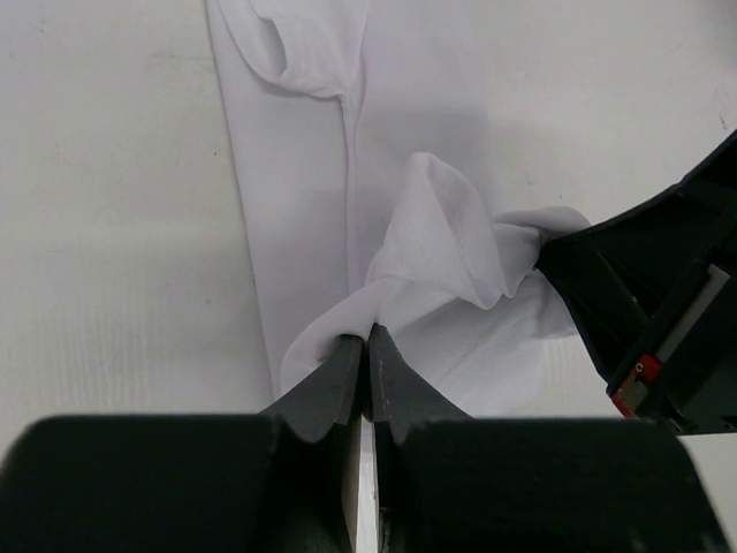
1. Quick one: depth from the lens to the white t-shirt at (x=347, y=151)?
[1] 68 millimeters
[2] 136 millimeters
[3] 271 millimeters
[3] 271 millimeters
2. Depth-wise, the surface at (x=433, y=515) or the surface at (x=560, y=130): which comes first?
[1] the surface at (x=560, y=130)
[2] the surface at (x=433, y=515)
[2] the surface at (x=433, y=515)
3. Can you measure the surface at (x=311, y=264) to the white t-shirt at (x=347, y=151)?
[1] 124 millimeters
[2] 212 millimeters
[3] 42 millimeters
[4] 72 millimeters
[4] 72 millimeters
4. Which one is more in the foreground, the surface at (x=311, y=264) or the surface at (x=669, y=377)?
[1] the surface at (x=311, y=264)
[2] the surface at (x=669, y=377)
[2] the surface at (x=669, y=377)
